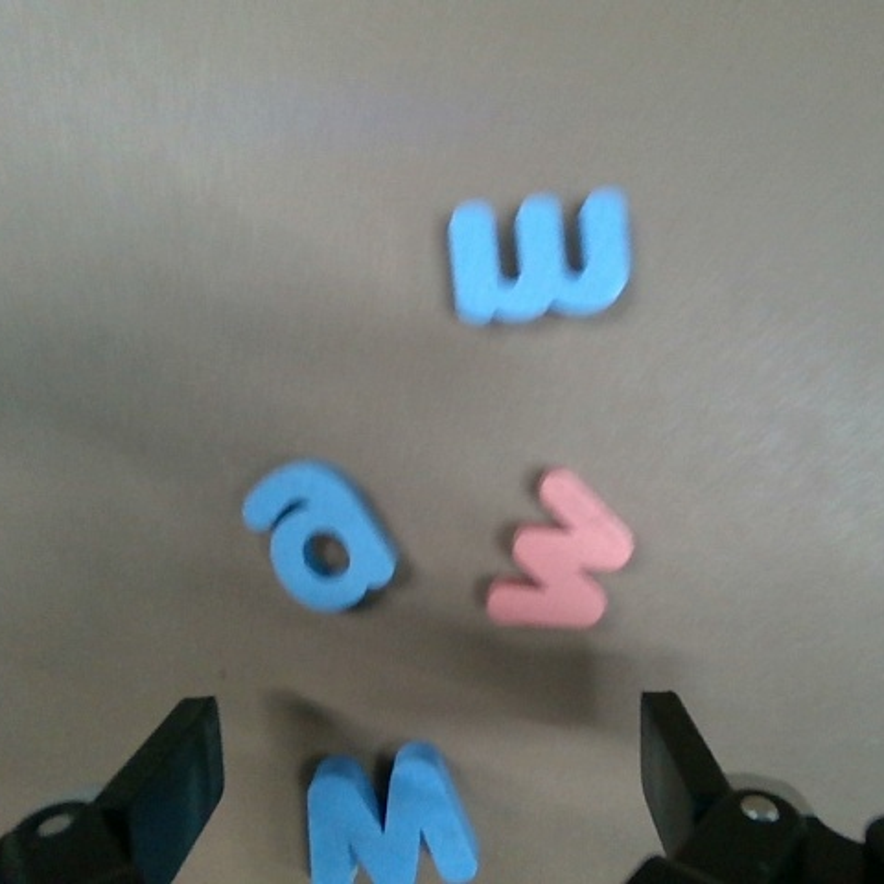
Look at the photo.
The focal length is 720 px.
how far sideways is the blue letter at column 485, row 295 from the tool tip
Right: 12 mm
